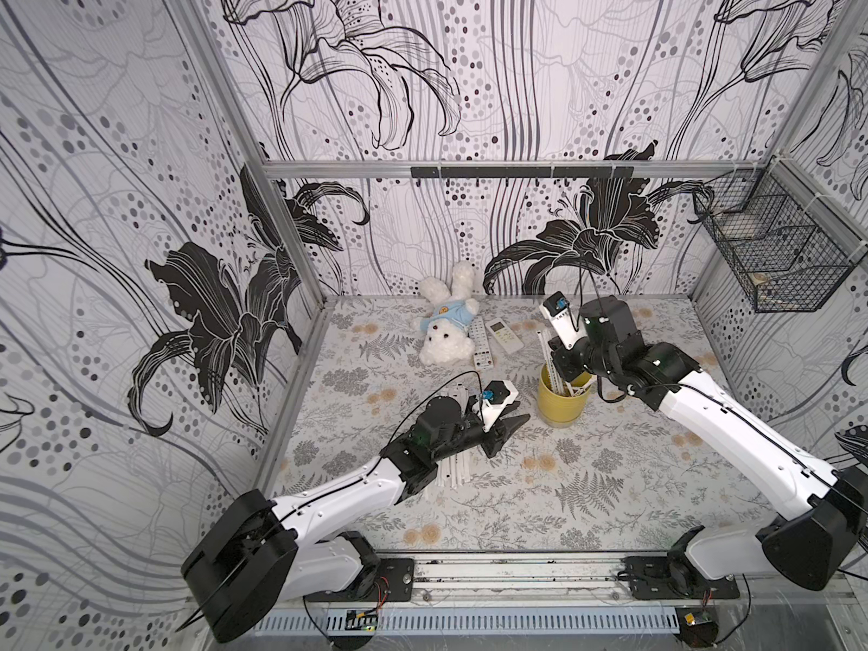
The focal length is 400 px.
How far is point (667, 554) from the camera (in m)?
0.687
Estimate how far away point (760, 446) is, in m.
0.444
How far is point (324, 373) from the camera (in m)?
1.070
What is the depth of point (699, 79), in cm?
81.7
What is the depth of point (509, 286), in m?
1.254
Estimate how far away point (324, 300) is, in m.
1.265
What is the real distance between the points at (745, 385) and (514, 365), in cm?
61.2
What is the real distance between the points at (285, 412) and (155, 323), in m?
0.446
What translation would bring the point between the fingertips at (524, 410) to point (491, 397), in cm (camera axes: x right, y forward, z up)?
-6.5, -11.4, 4.3
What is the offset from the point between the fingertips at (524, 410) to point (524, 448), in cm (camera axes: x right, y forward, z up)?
1.4, 16.4, -12.1
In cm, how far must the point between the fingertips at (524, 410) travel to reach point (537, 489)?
22.1
